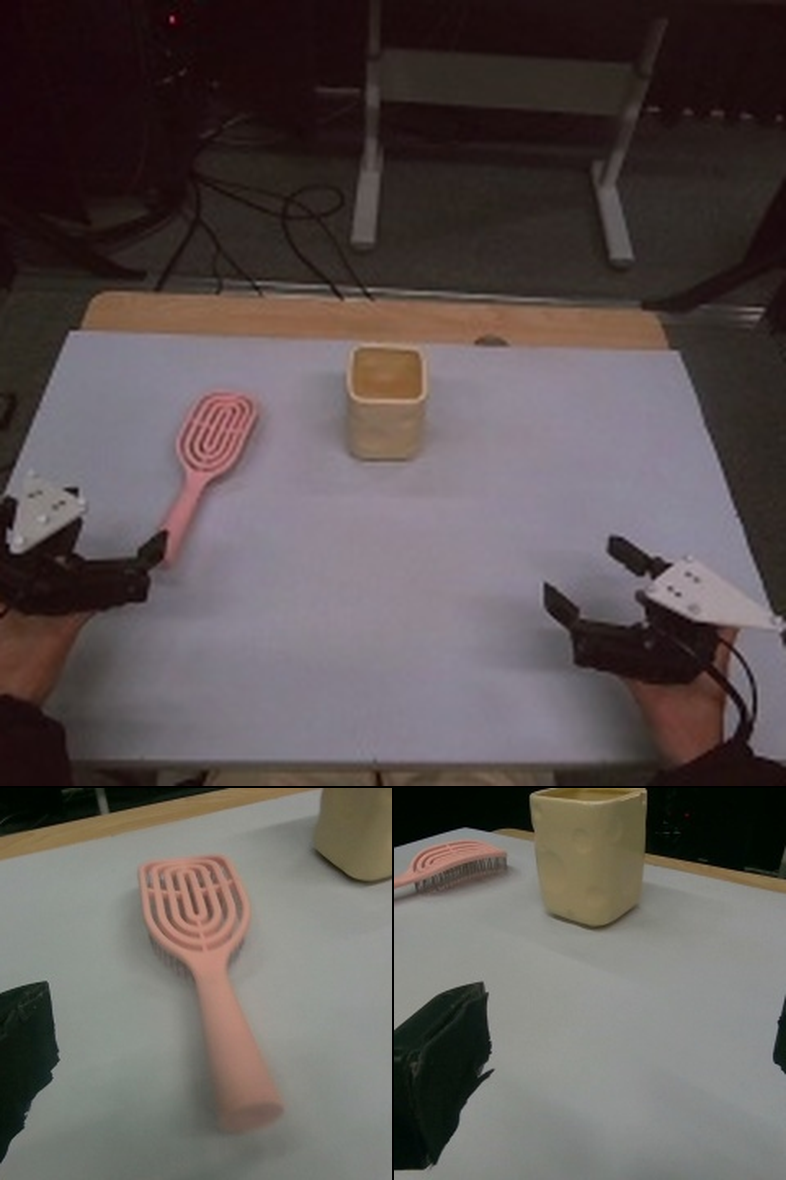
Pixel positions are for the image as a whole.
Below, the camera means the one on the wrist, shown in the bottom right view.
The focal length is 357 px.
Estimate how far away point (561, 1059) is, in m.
0.21
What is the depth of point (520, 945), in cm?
31.7
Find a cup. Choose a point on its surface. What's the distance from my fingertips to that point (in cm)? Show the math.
Where the fingertips would meet: at (623, 1004), depth ≈ 11.2 cm
Cup: at (589, 854), depth ≈ 28.6 cm
Forward = object depth − fingertip depth = 28.6 − 11.2 = 17.4 cm
Right of the fingertips ≈ -1.4 cm
Down from the fingertips ≈ -11.1 cm
Total distance = √(forward² + right² + down²) = √(17.4² + (-1.4)² + (-11.1)²) = 20.7 cm
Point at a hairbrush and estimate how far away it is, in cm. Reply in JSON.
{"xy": [412, 873], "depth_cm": 40.0}
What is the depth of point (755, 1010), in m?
0.24
